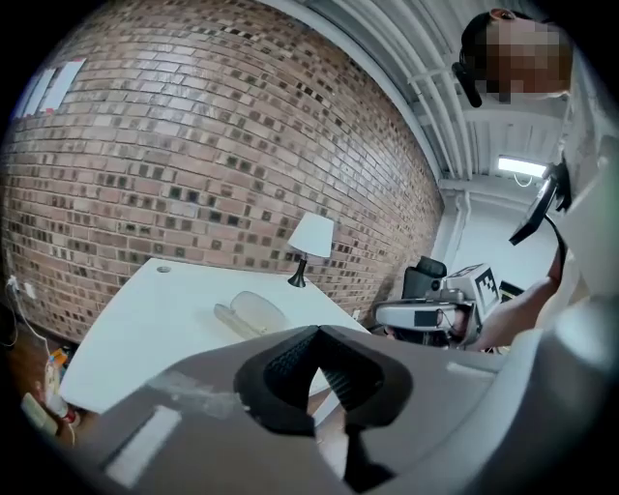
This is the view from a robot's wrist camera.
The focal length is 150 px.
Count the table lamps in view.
One table lamp
Which lies at the greater depth: the brown brick wall near <192, 145> or the spot at <350, 150>? Answer in a sentence.
The spot at <350, 150> is more distant.
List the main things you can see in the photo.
A table, a lamp, a brick wall, a person, ceiling pipes, a ceiling light and black gripper fingers are in view.
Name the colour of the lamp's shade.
The lamp's shade is white.
